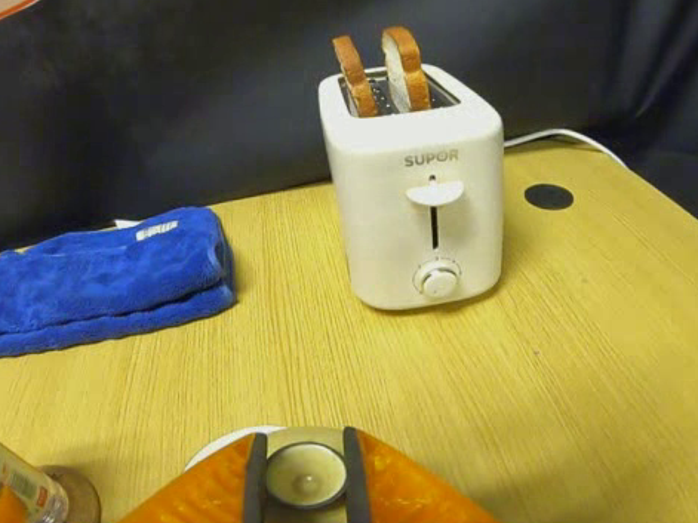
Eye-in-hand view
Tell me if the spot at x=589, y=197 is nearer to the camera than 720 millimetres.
yep
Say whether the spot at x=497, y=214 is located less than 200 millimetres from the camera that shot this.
nope
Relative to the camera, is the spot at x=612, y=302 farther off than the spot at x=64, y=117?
nope
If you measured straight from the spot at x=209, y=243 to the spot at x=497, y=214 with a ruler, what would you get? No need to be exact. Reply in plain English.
Measured point to point, the spot at x=209, y=243 and the spot at x=497, y=214 are 257 millimetres apart.
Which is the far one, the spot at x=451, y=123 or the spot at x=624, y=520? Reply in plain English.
From the camera's viewpoint, the farther of the spot at x=451, y=123 and the spot at x=624, y=520 is the spot at x=451, y=123.
